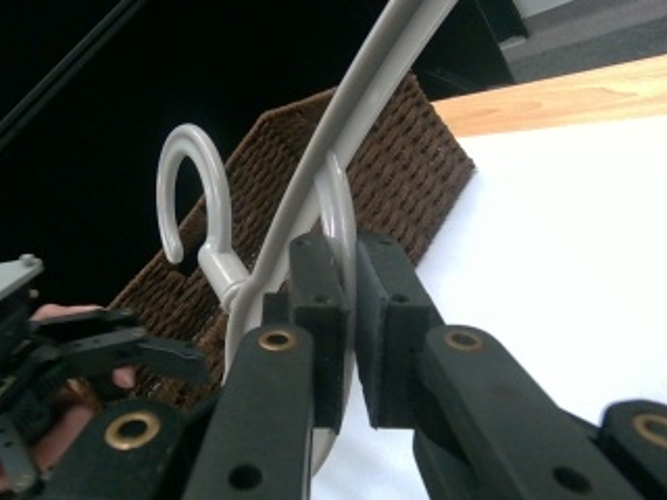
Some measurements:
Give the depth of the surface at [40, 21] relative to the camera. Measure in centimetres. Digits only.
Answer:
113.3
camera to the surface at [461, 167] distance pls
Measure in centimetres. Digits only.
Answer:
42.1
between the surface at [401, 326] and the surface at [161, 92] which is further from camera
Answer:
surface at [161, 92]
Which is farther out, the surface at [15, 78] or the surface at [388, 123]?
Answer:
surface at [15, 78]
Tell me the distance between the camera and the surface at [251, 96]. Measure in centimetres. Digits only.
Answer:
124.9
